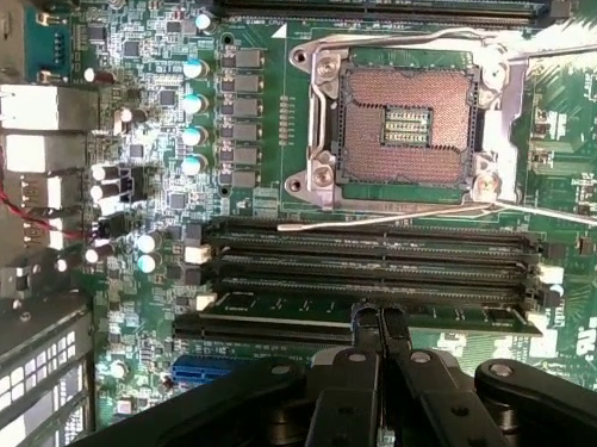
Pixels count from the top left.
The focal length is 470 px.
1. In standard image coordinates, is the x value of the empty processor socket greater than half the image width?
Yes.
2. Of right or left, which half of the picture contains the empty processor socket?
Right.
